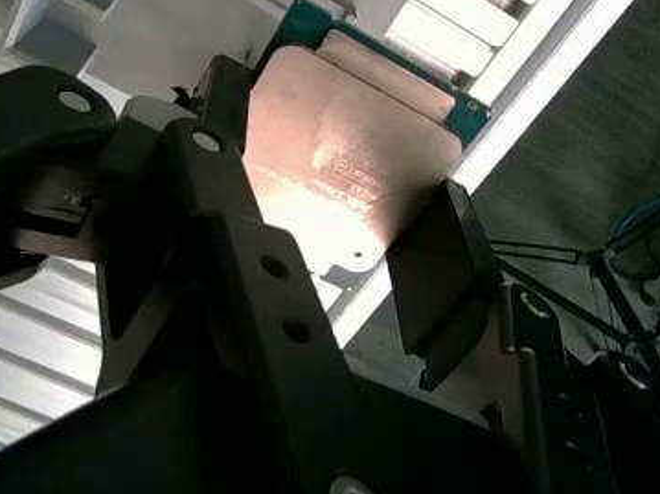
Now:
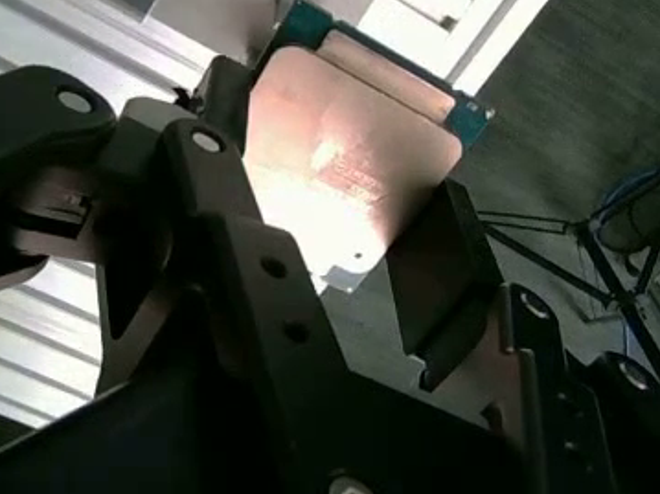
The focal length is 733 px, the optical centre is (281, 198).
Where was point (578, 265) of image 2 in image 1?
[590, 295]
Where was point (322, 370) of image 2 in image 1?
on the gripper
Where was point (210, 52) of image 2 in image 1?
hidden
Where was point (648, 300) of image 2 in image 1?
out of view
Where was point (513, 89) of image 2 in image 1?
hidden
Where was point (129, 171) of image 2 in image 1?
on the gripper
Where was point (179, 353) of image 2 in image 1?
on the gripper
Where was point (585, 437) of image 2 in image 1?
on the gripper
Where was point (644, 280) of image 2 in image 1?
out of view
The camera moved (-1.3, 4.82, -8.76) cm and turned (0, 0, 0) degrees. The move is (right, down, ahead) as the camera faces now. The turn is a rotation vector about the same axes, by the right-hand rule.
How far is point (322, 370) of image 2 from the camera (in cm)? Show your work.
Match in image 1: it moves with the camera, so can't triangulate
Depth ≈ 7.5 cm
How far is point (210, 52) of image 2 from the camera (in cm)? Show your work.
Match in image 1: hidden, so can't triangulate
Depth ≈ 44.0 cm
